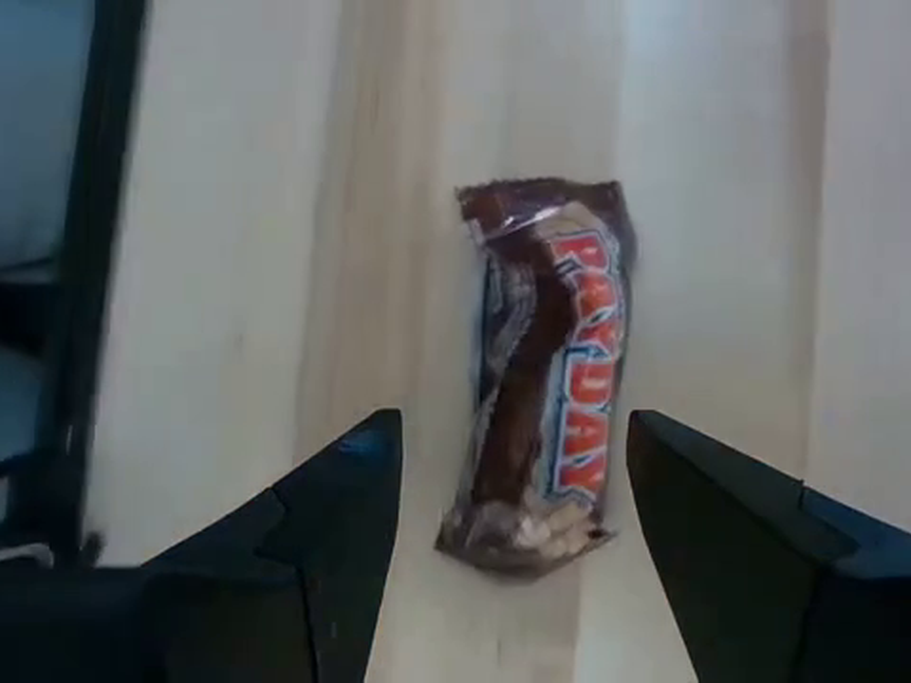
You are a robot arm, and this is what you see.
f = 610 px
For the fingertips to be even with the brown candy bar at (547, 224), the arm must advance 2.2 cm.
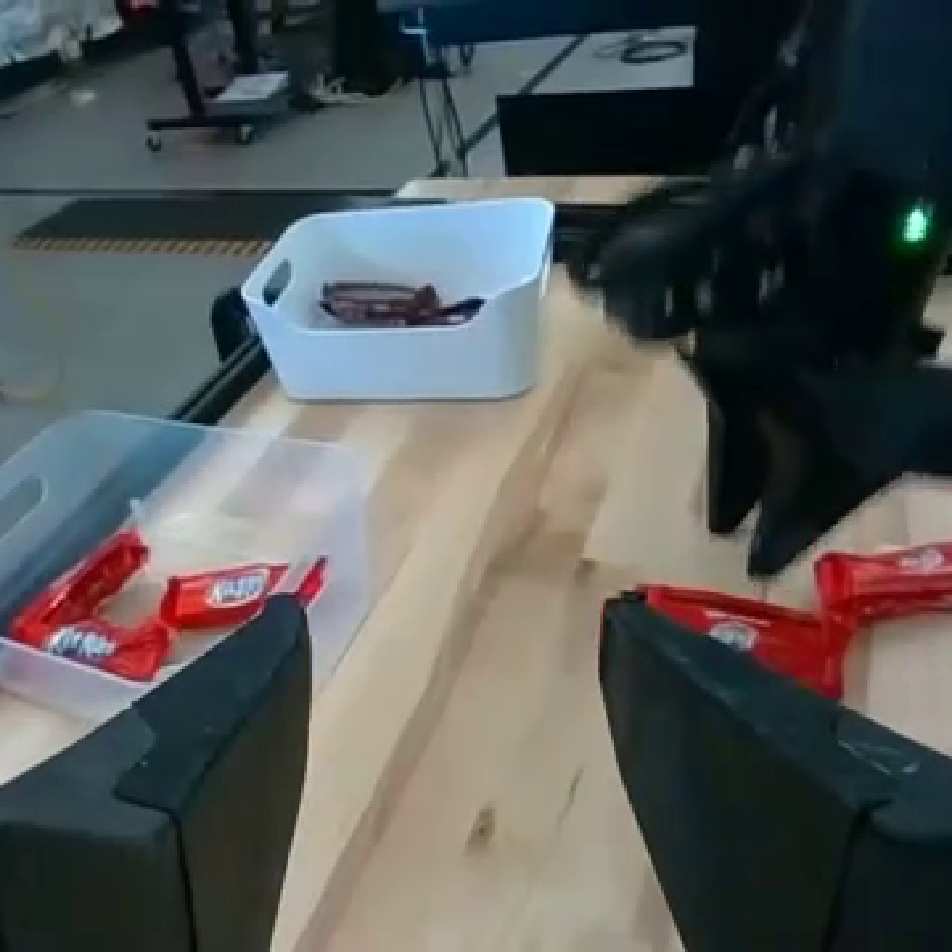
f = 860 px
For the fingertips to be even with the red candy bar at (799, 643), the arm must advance 21.2 cm.
